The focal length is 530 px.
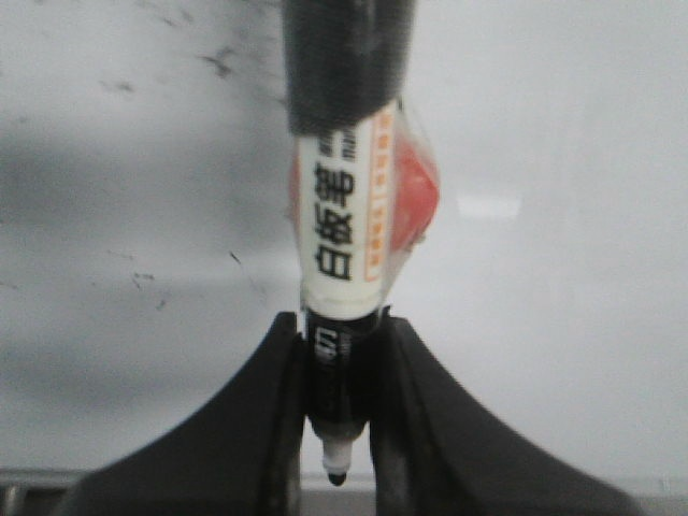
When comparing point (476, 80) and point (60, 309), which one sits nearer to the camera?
point (476, 80)

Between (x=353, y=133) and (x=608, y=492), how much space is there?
57mm

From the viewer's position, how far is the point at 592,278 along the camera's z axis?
0.18 meters

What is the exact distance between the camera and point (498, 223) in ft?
0.53

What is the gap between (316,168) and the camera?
0.09m

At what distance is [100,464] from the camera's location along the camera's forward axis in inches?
10.73

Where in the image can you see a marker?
(343, 280)

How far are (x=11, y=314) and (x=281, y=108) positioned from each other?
0.12m

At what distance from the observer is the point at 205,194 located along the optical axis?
148mm

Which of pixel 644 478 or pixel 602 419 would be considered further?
pixel 644 478

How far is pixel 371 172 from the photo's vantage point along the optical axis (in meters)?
0.09

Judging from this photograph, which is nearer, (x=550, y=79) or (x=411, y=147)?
(x=411, y=147)

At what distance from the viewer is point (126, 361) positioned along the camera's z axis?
207 millimetres

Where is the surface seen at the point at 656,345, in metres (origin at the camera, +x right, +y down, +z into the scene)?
(0.124, 0.044, 0.212)

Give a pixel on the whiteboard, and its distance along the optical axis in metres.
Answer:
(559, 323), 0.200 metres

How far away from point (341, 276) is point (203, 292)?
0.10 m

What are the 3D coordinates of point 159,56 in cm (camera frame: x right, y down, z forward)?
(-4.2, -4.0, 12.0)

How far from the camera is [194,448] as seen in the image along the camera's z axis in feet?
0.22

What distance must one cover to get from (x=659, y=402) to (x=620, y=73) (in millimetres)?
181
